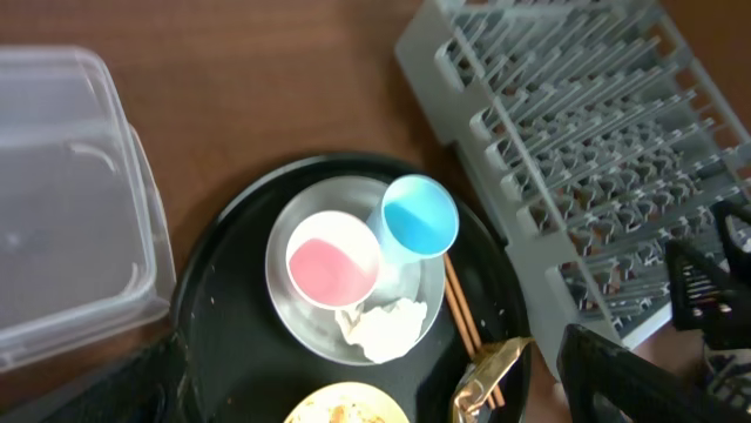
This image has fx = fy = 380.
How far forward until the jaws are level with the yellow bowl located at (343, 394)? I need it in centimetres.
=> 14.3 centimetres
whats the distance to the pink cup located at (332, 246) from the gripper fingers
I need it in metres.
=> 0.218 metres
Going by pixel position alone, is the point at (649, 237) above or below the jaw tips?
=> above
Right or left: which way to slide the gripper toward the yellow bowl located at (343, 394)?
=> left
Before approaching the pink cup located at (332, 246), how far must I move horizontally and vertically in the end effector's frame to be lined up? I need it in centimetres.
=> 3.5 centimetres to the left, then 8.9 centimetres down
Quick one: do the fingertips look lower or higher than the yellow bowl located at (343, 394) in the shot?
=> higher
